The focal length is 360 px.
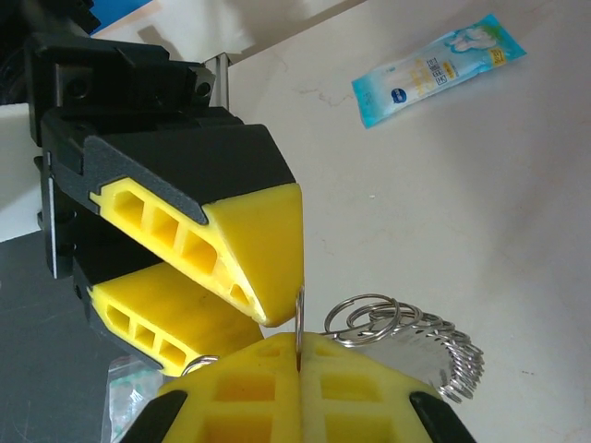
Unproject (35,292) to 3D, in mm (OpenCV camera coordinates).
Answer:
(-360, 99, 501)

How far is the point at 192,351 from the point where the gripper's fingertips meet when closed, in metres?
0.045

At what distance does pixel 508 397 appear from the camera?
0.247 metres

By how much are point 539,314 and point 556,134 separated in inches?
6.80

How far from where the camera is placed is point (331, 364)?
74 millimetres

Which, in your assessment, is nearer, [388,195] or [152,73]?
[152,73]

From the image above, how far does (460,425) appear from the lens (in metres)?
0.055

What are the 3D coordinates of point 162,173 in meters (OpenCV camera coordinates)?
(-0.032, -0.012, 0.088)

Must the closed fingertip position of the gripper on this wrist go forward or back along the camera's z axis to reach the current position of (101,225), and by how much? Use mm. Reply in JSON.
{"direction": "forward", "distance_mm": 44}

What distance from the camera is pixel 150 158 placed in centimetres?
9.1

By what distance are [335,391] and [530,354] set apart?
25.0cm

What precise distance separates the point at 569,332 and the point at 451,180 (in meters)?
0.157

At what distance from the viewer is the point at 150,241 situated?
9.8cm

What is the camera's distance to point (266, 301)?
0.094m

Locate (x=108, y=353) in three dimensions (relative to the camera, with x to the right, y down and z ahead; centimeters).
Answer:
(-20.7, 14.8, 40.2)

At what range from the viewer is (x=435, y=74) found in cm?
40.3

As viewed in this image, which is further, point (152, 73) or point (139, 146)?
point (152, 73)

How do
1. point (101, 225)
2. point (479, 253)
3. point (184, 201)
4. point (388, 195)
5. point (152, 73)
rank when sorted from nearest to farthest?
1. point (184, 201)
2. point (152, 73)
3. point (101, 225)
4. point (479, 253)
5. point (388, 195)

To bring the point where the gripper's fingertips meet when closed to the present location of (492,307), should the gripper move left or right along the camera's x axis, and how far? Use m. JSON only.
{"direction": "right", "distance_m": 0.152}

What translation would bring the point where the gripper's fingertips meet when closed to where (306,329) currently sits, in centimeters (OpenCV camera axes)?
(1.0, 6.5, 23.5)

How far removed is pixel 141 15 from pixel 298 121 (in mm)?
340

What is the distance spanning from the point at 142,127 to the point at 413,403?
10.9 cm

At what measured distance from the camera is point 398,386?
66 mm

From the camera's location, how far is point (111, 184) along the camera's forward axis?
0.313ft

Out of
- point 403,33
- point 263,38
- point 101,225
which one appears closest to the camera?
point 101,225

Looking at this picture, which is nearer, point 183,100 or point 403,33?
point 183,100

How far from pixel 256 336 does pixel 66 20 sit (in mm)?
171
